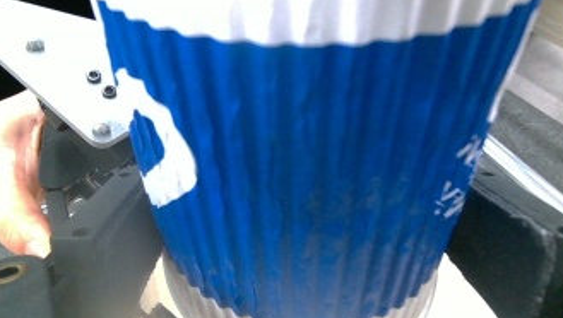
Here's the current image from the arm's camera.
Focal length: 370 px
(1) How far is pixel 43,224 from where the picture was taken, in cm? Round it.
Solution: 16cm.
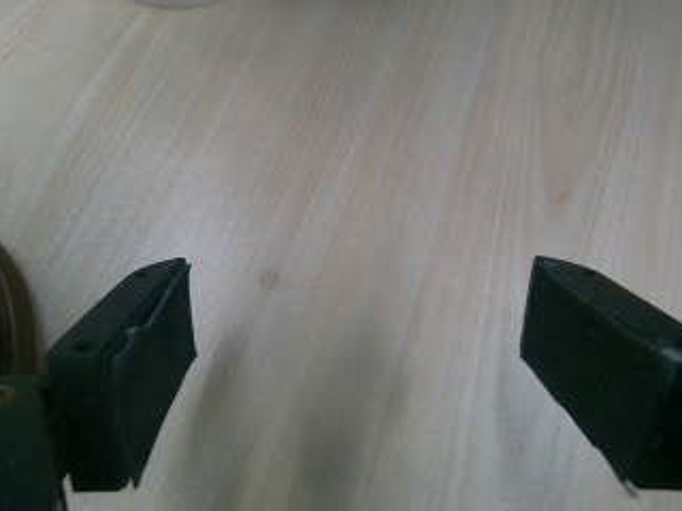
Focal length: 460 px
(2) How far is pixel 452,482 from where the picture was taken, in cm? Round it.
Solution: 12cm.
